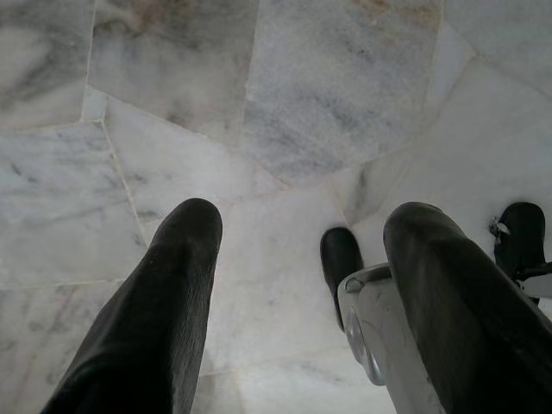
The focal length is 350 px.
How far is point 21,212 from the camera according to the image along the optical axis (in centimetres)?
70.8

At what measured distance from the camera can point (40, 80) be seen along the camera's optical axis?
0.677 meters

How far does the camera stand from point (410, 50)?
60.5 centimetres

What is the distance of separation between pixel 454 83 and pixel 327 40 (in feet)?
0.763

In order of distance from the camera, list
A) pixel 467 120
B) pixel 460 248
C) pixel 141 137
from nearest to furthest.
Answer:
pixel 460 248, pixel 467 120, pixel 141 137

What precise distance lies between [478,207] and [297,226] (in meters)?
0.320

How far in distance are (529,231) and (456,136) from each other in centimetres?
19.7

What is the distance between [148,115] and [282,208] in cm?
30.8

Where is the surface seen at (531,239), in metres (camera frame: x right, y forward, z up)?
(0.416, 0.578, -0.051)

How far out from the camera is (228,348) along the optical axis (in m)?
0.684

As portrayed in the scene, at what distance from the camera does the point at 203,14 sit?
63.4 centimetres

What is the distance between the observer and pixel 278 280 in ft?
2.170

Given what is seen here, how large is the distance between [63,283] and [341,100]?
655 mm

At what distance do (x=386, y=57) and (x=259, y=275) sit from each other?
45.4 centimetres

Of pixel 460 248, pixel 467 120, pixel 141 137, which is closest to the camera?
pixel 460 248

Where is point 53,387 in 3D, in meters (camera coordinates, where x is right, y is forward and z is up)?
(-0.472, 0.732, -0.375)

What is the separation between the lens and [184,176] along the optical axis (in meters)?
0.664

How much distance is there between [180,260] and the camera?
0.069m

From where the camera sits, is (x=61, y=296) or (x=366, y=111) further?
(x=61, y=296)

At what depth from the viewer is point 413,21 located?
60.1 centimetres

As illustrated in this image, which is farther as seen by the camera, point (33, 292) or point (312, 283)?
point (33, 292)

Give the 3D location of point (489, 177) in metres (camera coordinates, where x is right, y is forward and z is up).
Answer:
(0.364, 0.608, 0.054)
